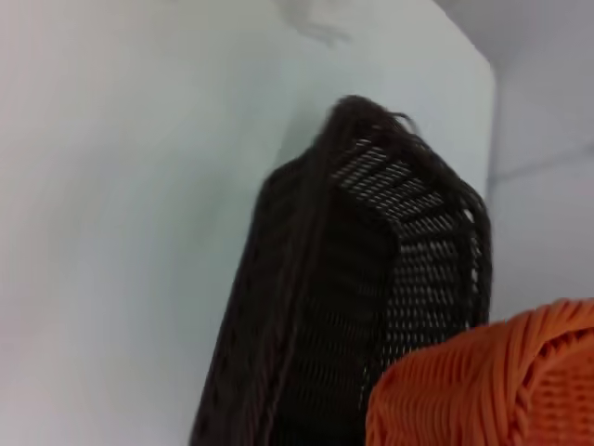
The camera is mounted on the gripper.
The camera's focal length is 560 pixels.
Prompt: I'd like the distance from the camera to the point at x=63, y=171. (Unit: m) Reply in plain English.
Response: The distance between the lens and the point at x=63, y=171 is 0.359 metres.

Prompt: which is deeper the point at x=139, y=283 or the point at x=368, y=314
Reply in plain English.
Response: Seen from the camera, of the point at x=139, y=283 and the point at x=368, y=314 the further one is the point at x=368, y=314.

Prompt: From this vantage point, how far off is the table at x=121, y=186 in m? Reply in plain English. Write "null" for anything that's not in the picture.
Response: The distance from the camera to the table at x=121, y=186 is 0.383 metres.

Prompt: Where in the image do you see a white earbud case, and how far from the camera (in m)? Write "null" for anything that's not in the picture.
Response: null

